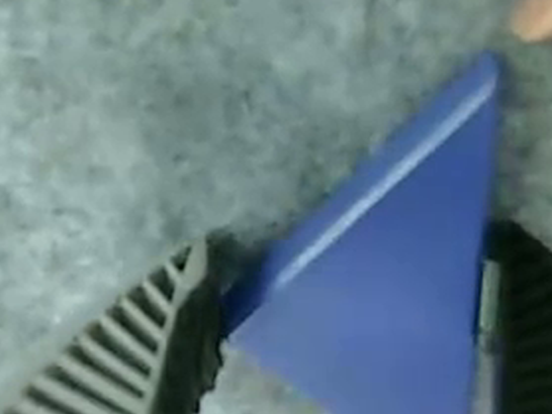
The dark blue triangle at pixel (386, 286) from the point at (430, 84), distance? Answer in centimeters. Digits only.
2.6
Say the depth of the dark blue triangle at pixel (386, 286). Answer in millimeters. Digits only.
113
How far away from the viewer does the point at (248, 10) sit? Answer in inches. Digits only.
4.1
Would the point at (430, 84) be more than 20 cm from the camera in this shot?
no
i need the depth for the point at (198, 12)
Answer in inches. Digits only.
4.1
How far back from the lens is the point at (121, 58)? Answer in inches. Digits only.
4.2
